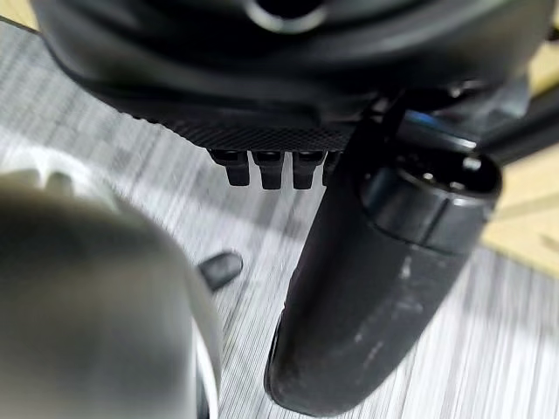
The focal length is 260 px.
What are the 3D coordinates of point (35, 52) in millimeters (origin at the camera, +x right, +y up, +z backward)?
(-564, 373, -558)

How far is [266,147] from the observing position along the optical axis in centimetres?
9.1

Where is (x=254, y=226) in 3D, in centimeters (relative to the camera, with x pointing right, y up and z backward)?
(-8.9, -1.0, -61.2)

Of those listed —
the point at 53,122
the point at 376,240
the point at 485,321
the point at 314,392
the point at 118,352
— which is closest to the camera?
the point at 376,240

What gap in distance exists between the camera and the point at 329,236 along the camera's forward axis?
2.55 inches

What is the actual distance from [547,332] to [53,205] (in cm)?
113.5

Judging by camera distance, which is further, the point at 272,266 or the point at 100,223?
the point at 272,266

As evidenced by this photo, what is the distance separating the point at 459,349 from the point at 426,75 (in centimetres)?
87.0

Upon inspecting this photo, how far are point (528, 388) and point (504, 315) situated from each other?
21.7 centimetres

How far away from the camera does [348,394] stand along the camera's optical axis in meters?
0.077

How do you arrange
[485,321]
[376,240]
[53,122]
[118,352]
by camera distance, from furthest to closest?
1. [485,321]
2. [53,122]
3. [118,352]
4. [376,240]

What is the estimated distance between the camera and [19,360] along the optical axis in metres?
0.082

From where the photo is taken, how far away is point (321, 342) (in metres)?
0.072

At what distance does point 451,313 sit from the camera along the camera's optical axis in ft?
2.371

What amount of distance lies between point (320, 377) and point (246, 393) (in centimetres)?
59.4

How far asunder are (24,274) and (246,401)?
61.4cm

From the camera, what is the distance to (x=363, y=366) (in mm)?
71

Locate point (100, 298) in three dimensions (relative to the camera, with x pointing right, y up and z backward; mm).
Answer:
(-86, -34, -117)

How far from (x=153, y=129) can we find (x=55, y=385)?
1.981 feet

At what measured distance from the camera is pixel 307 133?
7.6 centimetres

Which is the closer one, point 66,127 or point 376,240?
point 376,240

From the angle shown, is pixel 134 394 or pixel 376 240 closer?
pixel 376 240

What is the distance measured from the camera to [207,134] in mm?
83
